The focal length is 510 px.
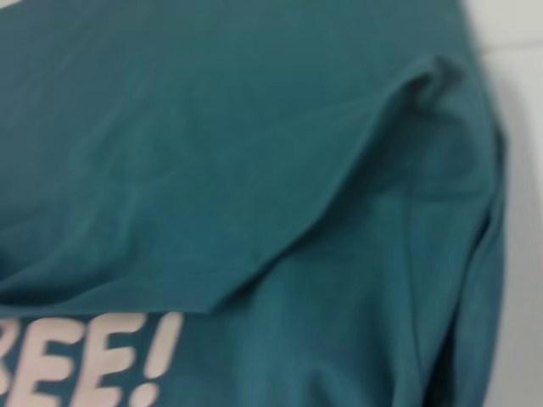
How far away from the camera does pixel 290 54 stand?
0.348 meters

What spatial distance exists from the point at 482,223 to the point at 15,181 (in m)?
0.314

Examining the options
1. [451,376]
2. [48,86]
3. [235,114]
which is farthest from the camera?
[48,86]

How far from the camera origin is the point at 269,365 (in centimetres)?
23.8

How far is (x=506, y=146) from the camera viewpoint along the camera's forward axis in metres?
0.262

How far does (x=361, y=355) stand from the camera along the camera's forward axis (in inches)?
8.93

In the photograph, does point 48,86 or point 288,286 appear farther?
point 48,86

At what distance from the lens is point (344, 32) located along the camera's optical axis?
342mm

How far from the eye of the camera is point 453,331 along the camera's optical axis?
226mm

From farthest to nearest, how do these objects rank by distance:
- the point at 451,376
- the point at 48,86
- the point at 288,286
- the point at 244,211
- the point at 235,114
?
the point at 48,86
the point at 235,114
the point at 244,211
the point at 288,286
the point at 451,376

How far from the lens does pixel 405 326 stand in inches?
8.93

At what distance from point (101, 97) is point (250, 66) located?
12.2cm

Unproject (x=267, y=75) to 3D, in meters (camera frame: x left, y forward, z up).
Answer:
(0.006, 0.346, 0.088)

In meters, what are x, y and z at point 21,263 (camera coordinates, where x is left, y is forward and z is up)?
(0.163, 0.331, -0.037)

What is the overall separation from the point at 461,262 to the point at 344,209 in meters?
0.065

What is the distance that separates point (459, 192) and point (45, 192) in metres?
0.270

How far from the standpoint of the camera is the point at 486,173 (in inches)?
9.99

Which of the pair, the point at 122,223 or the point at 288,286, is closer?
the point at 288,286

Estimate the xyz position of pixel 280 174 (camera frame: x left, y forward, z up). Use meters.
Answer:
(-0.002, 0.298, 0.018)

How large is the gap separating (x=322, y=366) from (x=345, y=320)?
0.024 m

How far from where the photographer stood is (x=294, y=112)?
32.0cm

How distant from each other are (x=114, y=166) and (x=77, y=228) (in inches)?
1.90

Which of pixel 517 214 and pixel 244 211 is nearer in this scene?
pixel 517 214
